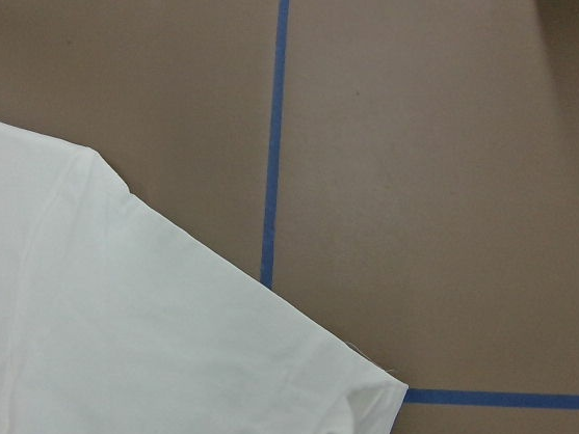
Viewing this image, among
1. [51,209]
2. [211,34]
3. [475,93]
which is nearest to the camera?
[51,209]

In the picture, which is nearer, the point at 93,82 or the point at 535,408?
the point at 535,408

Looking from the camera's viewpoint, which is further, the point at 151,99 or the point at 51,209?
the point at 151,99

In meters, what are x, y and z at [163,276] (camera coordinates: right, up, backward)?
(-0.104, -0.049, -0.393)

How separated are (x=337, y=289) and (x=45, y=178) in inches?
10.88

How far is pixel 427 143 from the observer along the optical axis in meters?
0.44

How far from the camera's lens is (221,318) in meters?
0.38

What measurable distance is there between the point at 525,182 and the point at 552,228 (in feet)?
0.15

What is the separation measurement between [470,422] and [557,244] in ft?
0.53

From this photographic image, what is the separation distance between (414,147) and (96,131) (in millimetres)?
293

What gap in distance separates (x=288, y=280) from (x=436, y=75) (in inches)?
9.65

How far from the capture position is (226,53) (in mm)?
476

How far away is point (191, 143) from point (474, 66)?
279mm

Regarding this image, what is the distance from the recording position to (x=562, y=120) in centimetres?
44.3

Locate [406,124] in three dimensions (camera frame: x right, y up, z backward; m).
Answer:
(0.108, 0.085, -0.444)

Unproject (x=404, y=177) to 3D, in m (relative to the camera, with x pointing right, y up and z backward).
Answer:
(0.101, 0.035, -0.425)

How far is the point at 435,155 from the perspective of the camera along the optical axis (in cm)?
43.2

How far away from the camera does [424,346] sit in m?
0.37

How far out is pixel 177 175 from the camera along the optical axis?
0.43 metres

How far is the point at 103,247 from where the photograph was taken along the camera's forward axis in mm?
402

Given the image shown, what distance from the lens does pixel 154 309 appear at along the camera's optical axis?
383mm

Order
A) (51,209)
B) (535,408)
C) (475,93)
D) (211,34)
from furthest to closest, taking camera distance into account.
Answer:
(211,34) > (475,93) > (51,209) > (535,408)

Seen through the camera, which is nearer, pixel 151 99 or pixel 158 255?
pixel 158 255
